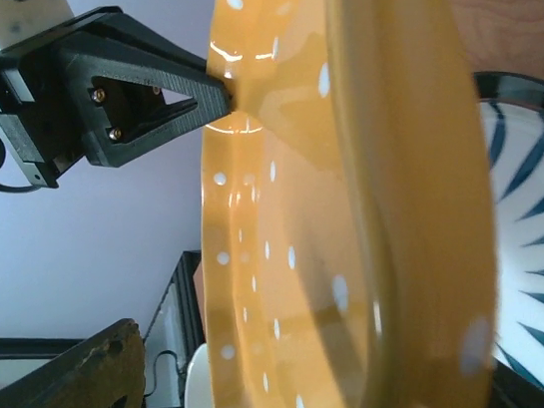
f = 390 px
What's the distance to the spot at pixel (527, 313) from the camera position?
Maybe 18.4 centimetres.

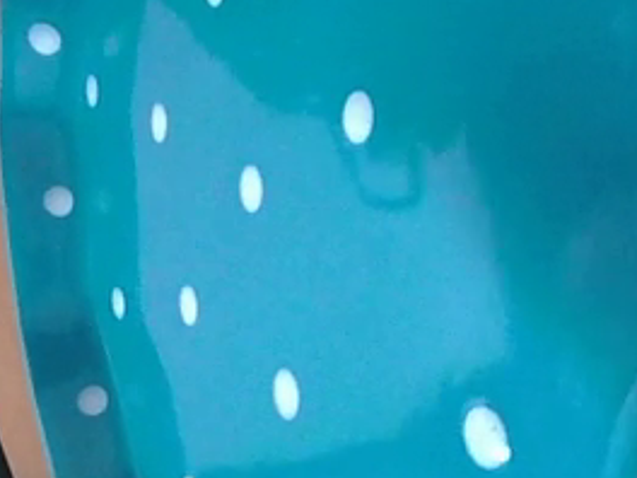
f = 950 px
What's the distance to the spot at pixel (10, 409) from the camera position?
Maybe 53.2 centimetres.

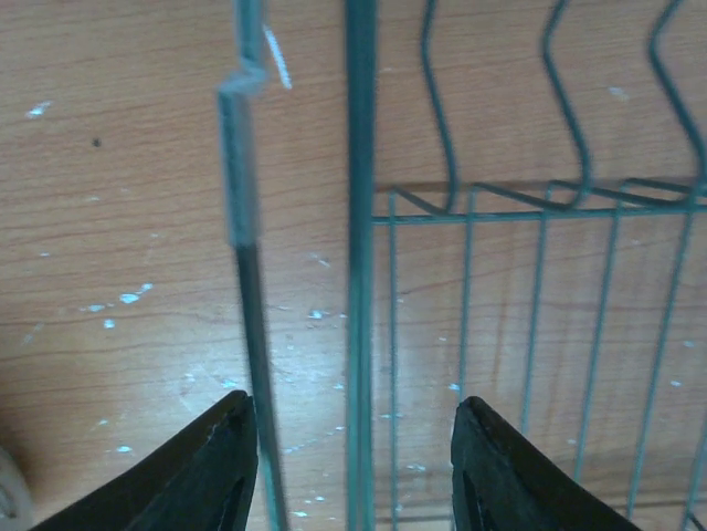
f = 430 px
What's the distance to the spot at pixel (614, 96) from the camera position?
Maybe 16.8 centimetres.

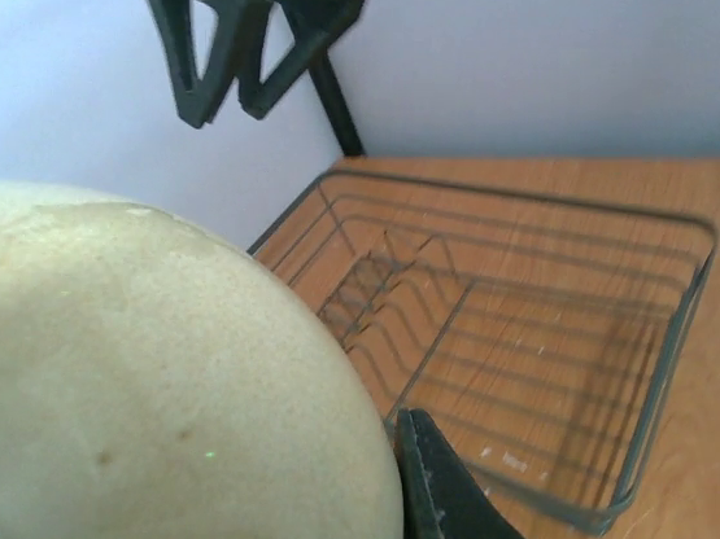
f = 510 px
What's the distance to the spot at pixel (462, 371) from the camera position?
Maybe 50.0 centimetres.

